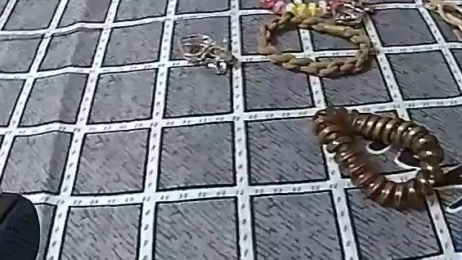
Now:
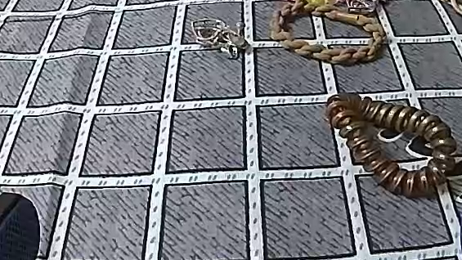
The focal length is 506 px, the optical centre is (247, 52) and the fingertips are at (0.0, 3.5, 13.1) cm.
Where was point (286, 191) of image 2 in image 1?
[275, 207]
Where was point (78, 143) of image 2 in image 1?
[69, 163]
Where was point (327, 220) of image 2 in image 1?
[316, 234]
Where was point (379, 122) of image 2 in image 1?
[367, 135]
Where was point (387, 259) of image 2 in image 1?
out of view
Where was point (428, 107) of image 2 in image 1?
[417, 118]
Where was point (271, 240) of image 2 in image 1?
[262, 256]
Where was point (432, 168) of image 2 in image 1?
[420, 179]
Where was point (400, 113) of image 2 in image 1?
[387, 124]
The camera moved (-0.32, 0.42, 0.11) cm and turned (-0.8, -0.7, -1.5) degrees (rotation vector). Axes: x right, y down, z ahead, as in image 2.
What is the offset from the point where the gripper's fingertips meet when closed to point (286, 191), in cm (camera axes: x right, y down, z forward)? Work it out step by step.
Same point in image 1: (275, 207)
Lens distortion: small
With the camera's turn undone = (275, 207) rotated by (0.8, 0.7, 1.5) degrees = (277, 200)
Parallax in x = 277 - 286 = -9 px, too small to triangulate
Estimated depth ≈ 19.8 cm
Right of the camera ≈ 1.6 cm
Down from the camera ≈ 5.6 cm
From the fingertips = (right, down, depth) - fingertips = (1.6, 5.6, 19.8) - (0.0, 3.5, 13.1) = (1.6, 2.1, 6.7) cm
Between the fingers? no
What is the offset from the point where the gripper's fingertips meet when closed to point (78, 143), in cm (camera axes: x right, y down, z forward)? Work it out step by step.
Same point in image 1: (69, 163)
Lens distortion: too large to triangulate
Estimated depth ≈ 22.2 cm
Right of the camera ≈ -7.8 cm
Down from the camera ≈ 4.2 cm
From the fingertips = (right, down, depth) - fingertips = (-7.8, 4.2, 22.2) - (0.0, 3.5, 13.1) = (-7.8, 0.7, 9.1) cm
Between the fingers? no
